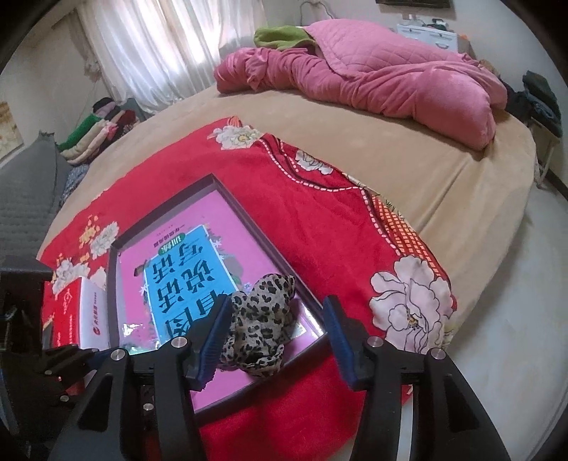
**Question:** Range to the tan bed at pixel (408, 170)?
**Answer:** Approx. 0.279 metres

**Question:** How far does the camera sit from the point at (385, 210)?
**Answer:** Approx. 0.225 metres

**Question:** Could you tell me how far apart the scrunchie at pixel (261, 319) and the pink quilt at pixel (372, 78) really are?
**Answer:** Approx. 0.535 metres

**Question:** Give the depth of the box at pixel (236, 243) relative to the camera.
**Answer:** Approx. 0.265 metres

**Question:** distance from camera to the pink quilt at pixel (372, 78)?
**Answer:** Approx. 0.365 metres

